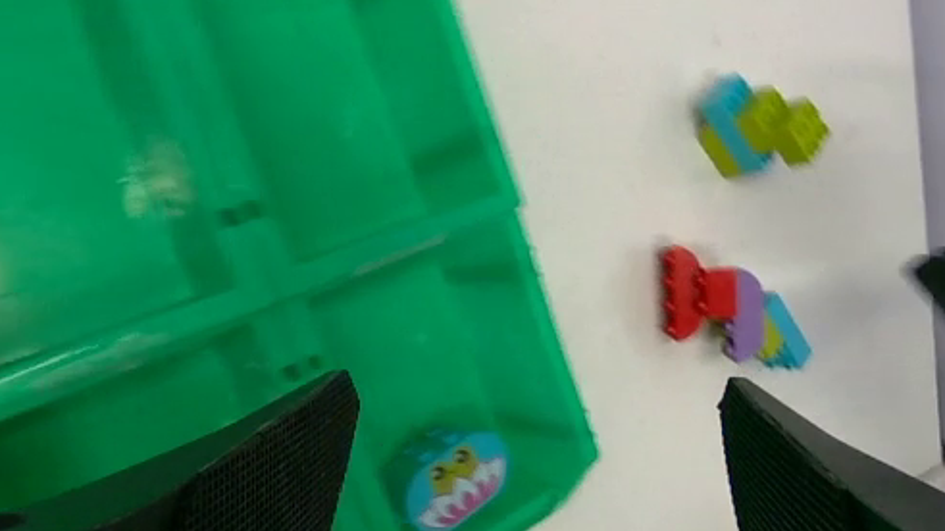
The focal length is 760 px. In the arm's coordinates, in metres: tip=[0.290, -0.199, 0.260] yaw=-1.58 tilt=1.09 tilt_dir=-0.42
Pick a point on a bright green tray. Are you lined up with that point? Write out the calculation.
Bright green tray: pixel (231, 187)
Going straight down, the gripper lands at: (261, 365)
Error right in the image ≈ -0.021 m
Error up in the image ≈ 0.066 m
Image right, in the arm's axes = (cos(yaw), sin(yaw)) = (cos(-1.58), sin(-1.58)) = (-0.009, -1.000)
Image up, in the arm's axes = (-sin(yaw), cos(yaw)) = (1.000, -0.009)
Move = error right × image right + error up × image up = -0.021 × (-0.009, -1.000) + 0.066 × (1.000, -0.009) = (0.066, 0.020) m
Target = tip + move = (0.290, -0.199) + (0.066, 0.020) = (0.356, -0.179) m
Length of the move = √(0.066² + 0.020²) = 0.069 m
Lined up (within 0.02 m)? 0.069 ≥ 0.02, so no
